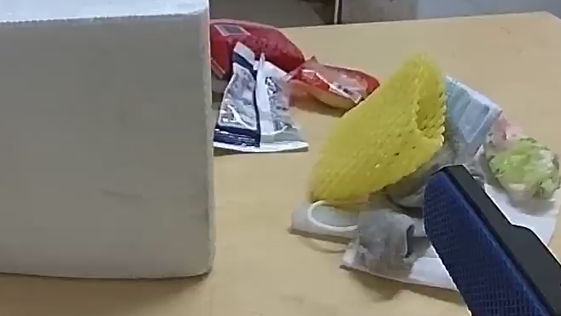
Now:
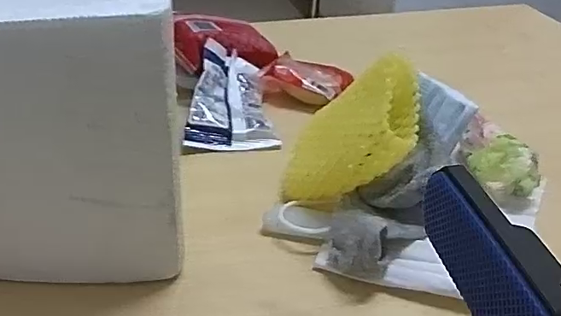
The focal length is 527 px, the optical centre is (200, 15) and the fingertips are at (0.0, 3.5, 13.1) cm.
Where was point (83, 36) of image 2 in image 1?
[124, 34]
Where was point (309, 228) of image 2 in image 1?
[337, 226]
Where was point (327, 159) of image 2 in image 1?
[356, 159]
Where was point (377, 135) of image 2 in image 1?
[406, 135]
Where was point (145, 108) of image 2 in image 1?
[180, 107]
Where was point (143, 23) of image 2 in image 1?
[181, 22]
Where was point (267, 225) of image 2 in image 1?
[295, 224]
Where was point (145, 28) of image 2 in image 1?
[183, 28]
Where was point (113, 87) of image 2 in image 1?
[151, 84]
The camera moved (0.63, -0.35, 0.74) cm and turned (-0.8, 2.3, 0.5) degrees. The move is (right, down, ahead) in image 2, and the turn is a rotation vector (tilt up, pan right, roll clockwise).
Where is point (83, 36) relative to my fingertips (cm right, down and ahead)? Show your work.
Match in image 1: (124, 34)
Lens distortion: too large to triangulate
Depth ≈ 21.8 cm
Right of the camera = (x − centre x) × depth ÷ focal length = (83 − 200) × 21.8 ÷ 527 = -4.8 cm
Down from the camera = (y − centre y) × depth ÷ focal length = (36 − 15) × 21.8 ÷ 527 = 0.9 cm
Offset = (right, down, depth) − fingertips = (-4.8, 0.9, 21.8) − (0.0, 3.5, 13.1) = (-4.8, -2.6, 8.7) cm
Would the fingertips close on that exact spot? no
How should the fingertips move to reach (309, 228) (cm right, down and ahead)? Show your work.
Match in image 1: (337, 226)
Lens distortion: too large to triangulate
Depth ≈ 29.4 cm
Right of the camera ≈ 6.6 cm
Down from the camera ≈ 12.8 cm
Offset = (right, down, depth) − fingertips = (6.6, 12.8, 29.4) − (0.0, 3.5, 13.1) = (6.6, 9.3, 16.3) cm
Would the fingertips close on that exact spot? no
